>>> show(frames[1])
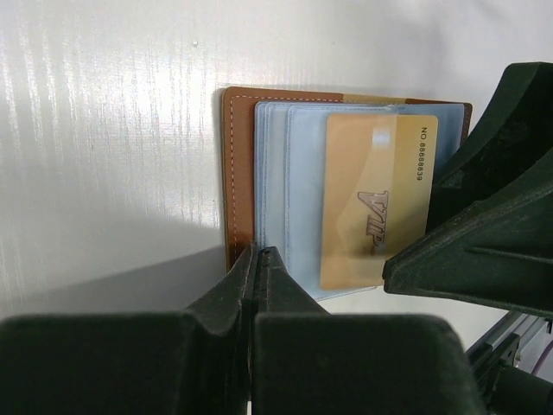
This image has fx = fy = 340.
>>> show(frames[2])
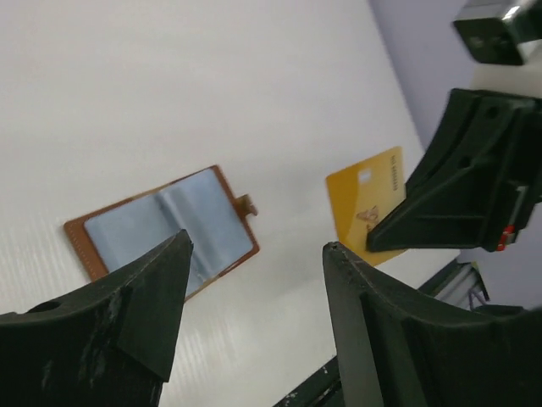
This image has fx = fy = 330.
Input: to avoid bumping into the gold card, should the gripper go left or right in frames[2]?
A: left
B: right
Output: A
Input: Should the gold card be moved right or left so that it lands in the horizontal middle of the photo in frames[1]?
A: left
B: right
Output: A
